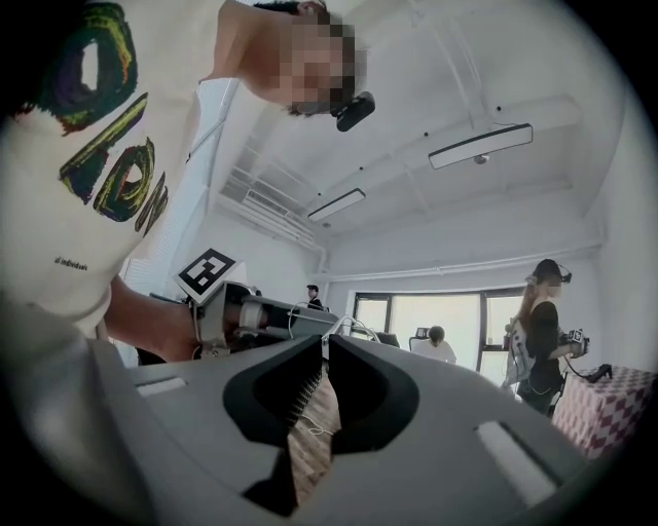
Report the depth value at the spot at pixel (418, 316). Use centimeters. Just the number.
244.5
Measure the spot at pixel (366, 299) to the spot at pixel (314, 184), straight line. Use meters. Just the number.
2.560
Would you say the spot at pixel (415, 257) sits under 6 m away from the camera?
yes
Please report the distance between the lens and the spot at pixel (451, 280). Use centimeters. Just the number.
208.2
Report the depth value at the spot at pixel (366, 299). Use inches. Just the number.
129.1
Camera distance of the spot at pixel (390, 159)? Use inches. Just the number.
75.8
